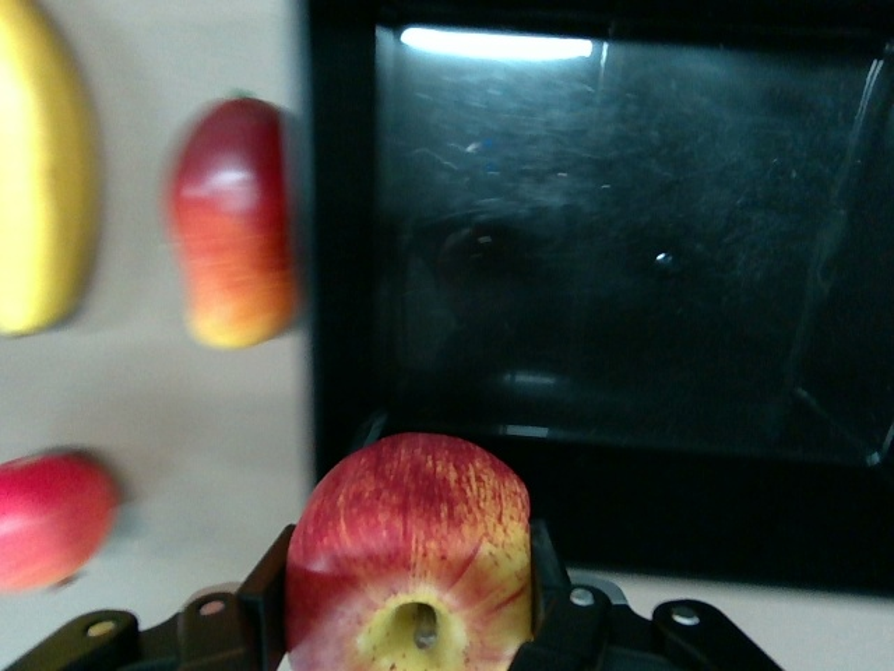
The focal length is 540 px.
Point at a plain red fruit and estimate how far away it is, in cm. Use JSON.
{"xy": [49, 519], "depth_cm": 30.5}
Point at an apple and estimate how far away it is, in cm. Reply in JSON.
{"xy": [411, 552], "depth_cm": 12.9}
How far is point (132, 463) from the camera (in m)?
0.354
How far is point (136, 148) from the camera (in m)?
0.279
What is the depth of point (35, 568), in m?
0.304
